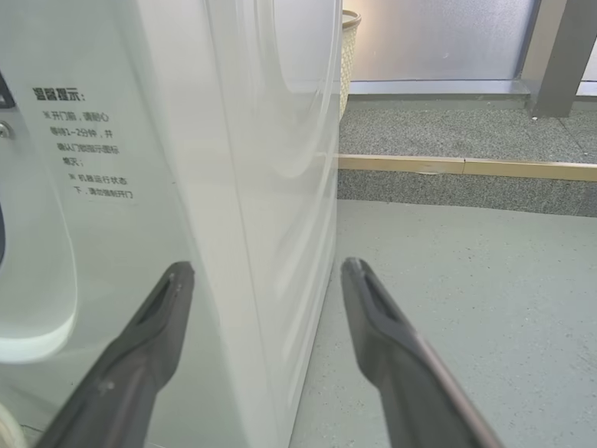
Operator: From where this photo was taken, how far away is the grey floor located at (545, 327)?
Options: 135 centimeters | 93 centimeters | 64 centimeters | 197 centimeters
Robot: 64 centimeters
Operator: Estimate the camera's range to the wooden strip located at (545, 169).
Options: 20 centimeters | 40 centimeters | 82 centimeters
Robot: 82 centimeters
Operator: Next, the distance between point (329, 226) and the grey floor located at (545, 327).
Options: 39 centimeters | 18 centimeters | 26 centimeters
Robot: 39 centimeters
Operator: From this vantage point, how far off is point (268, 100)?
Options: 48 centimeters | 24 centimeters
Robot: 24 centimeters
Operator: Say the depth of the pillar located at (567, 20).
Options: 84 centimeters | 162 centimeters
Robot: 84 centimeters
